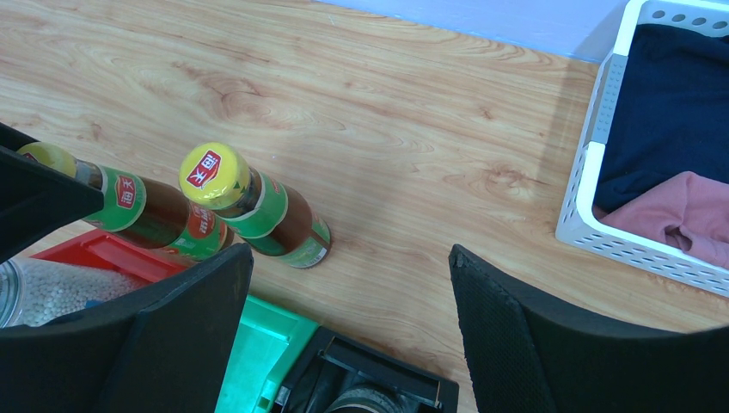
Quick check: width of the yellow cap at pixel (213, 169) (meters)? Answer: About 0.032 meters.
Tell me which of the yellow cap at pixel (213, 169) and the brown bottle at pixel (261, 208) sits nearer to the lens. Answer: That would be the yellow cap.
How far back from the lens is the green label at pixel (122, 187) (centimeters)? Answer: It's 23.2 centimeters away.
